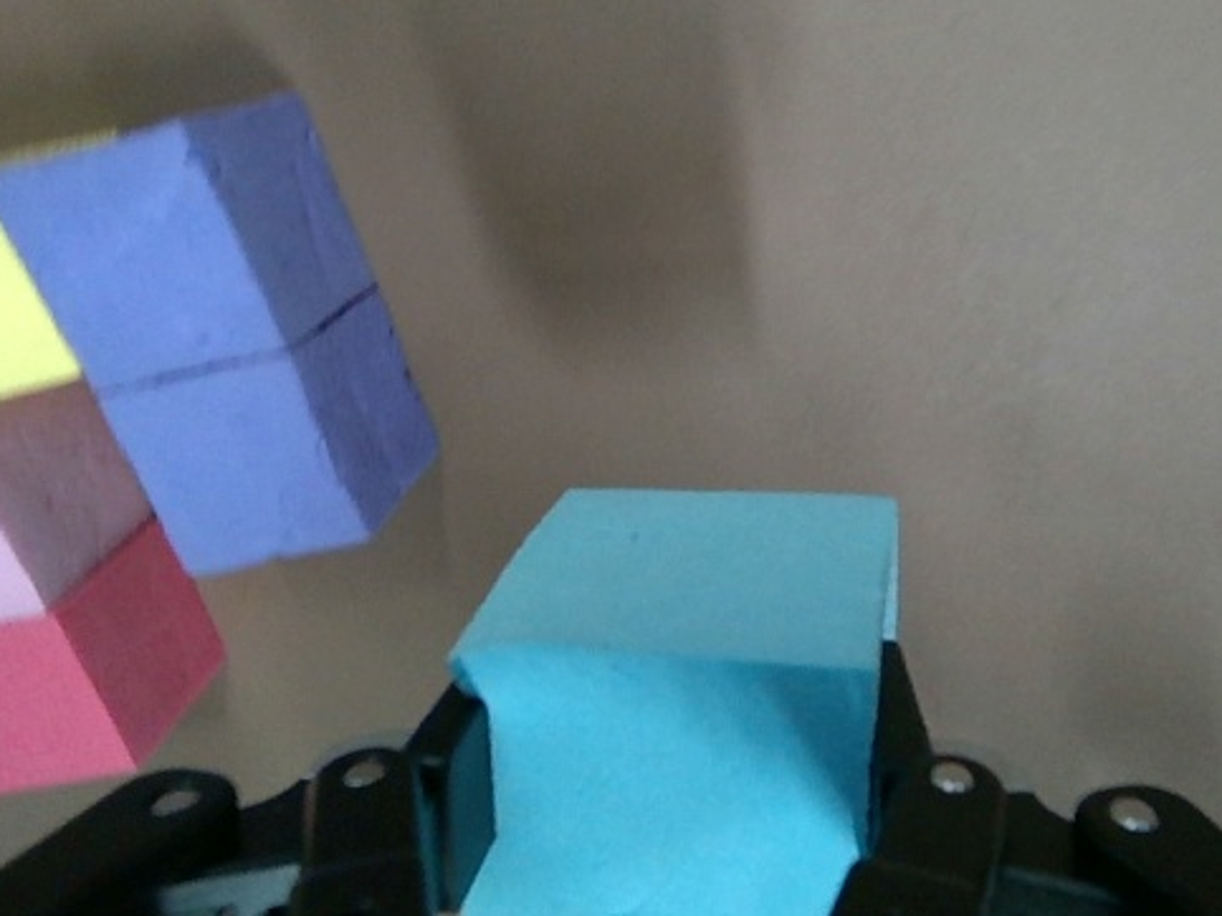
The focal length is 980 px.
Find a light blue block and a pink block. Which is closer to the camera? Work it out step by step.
Light blue block: pixel (669, 654), depth ≈ 12.8 cm
Pink block: pixel (67, 694), depth ≈ 29.6 cm
Compare the depths: 12.8 < 29.6
Closer to the camera: light blue block
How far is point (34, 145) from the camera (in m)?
0.298
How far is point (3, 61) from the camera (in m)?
0.290
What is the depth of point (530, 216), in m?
0.297
